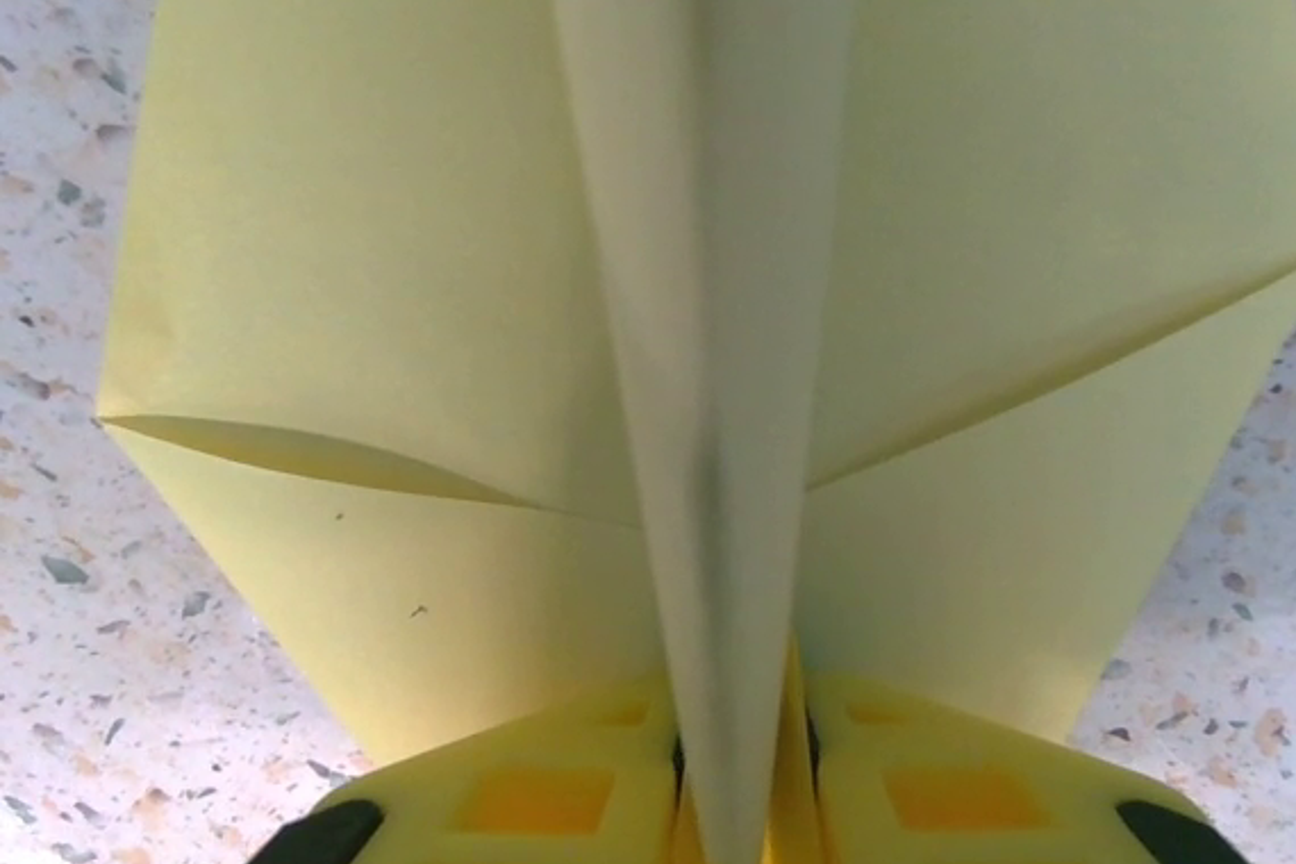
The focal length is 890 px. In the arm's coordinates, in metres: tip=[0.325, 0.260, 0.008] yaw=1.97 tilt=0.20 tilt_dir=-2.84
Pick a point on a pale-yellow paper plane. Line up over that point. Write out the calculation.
Pale-yellow paper plane: at (455, 167)
Going straight down, the gripper lands at: (744, 710)
Gap right in the picture ≈ -0.024 m
Gap up in the picture ≈ 0.056 m
Picture right, in the arm's axes = (cos(yaw), sin(yaw)) = (cos(1.97), sin(1.97)) = (-0.389, 0.921)
Picture up, in the arm's axes = (-sin(yaw), cos(yaw)) = (-0.921, -0.389)
Move = gap right × picture right + gap up × picture up = -0.024 × (-0.389, 0.921) + 0.056 × (-0.921, -0.389) = (-0.042, -0.044) m
Goal = tip + move = (0.325, 0.260) + (-0.042, -0.044) = (0.283, 0.216) m
Distance to move = √((-0.042)² + (-0.044)²) = 0.061 m
Lined up to begin with (within 0.02 m)? 0.061 ≥ 0.02, so no
